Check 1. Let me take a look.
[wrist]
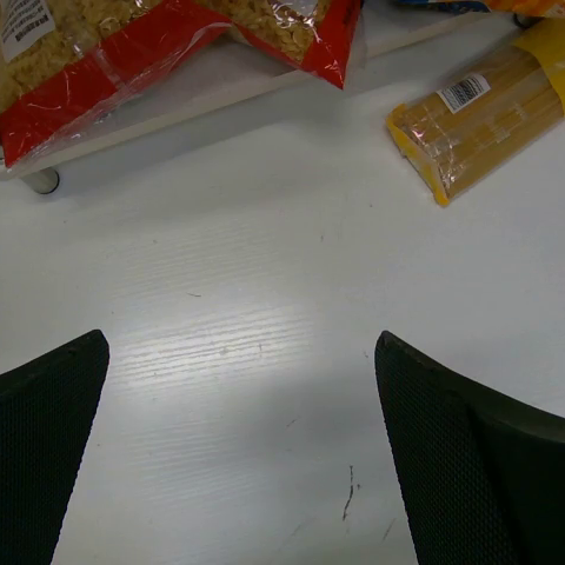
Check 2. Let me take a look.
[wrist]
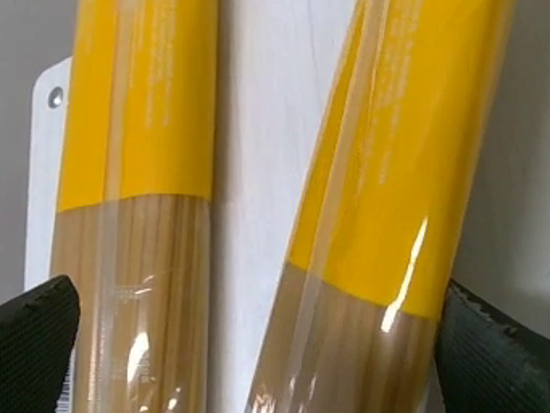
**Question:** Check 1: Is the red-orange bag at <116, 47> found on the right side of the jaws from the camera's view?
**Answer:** no

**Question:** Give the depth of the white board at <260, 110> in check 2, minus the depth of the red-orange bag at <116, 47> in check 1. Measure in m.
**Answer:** -0.038 m

